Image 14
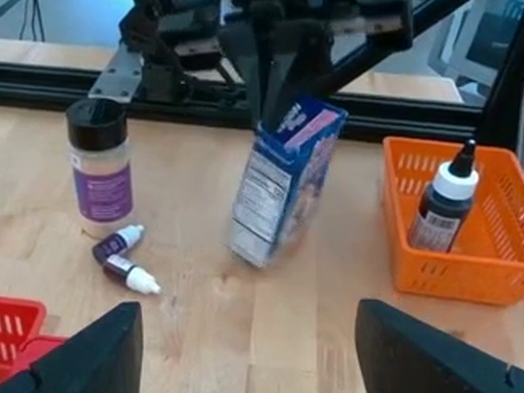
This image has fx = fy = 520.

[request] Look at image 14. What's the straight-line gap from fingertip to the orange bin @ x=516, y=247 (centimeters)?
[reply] Something like 39.3 centimeters.
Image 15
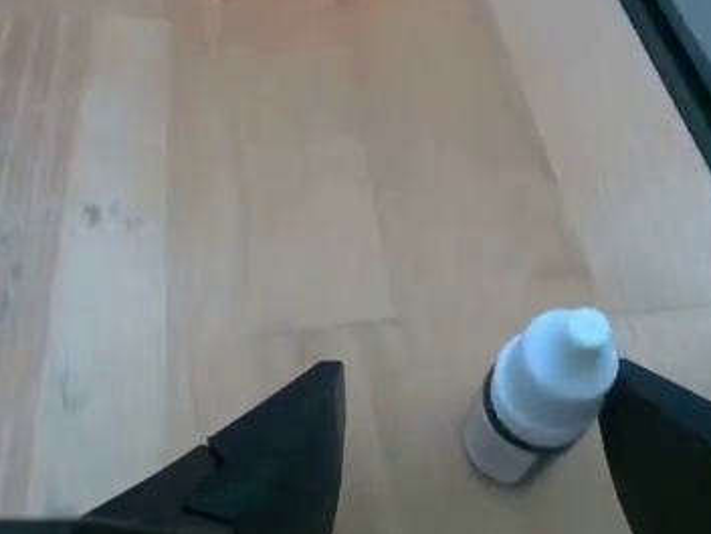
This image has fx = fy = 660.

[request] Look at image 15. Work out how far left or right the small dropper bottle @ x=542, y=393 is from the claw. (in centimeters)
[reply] Estimate: 1.0 centimeters to the right.
